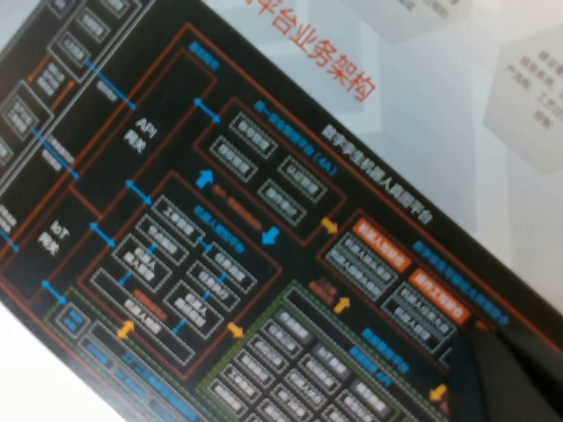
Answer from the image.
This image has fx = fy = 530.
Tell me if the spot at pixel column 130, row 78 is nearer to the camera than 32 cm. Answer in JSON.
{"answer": true}

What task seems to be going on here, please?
Viewing a printed chart up close

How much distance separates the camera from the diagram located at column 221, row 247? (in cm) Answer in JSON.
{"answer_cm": 13.6}

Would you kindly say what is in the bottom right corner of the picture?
It is a dark, blurry object, possibly part of the gripper.

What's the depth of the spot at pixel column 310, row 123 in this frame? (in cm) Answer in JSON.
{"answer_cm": 13.2}

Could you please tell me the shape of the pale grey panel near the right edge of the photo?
Hexagonal

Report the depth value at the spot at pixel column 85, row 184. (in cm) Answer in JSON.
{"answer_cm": 14.1}

